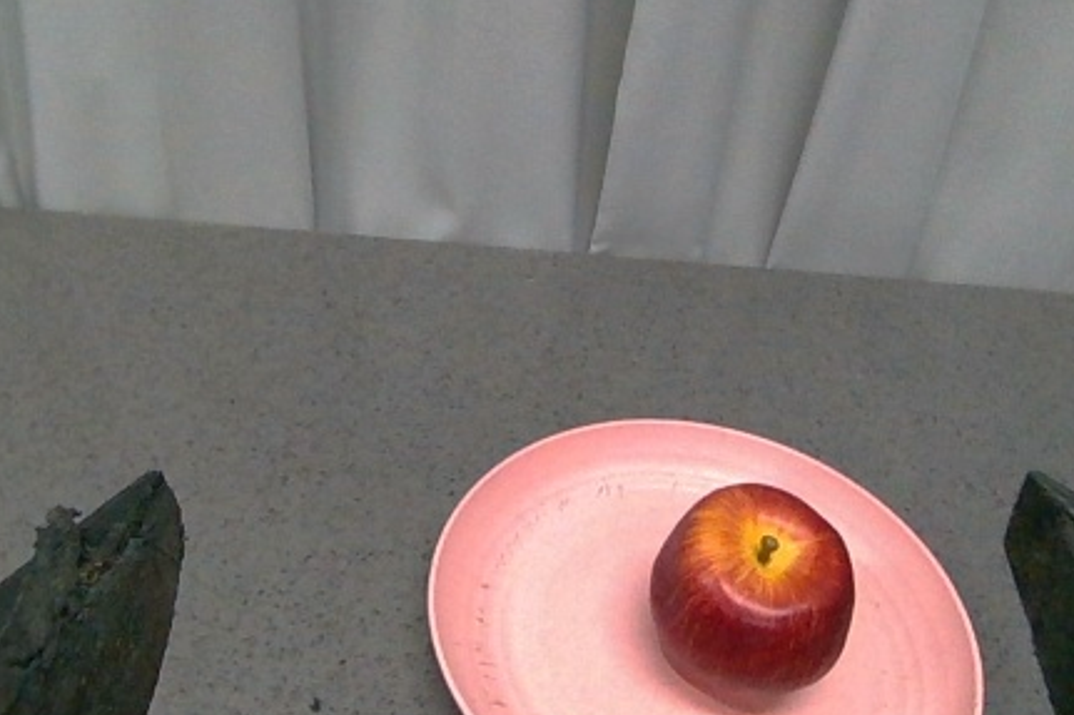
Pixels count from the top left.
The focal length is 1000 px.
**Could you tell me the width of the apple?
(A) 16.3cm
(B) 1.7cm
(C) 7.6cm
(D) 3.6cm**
(C)

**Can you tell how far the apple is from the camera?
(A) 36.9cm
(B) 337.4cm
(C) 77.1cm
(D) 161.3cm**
(A)

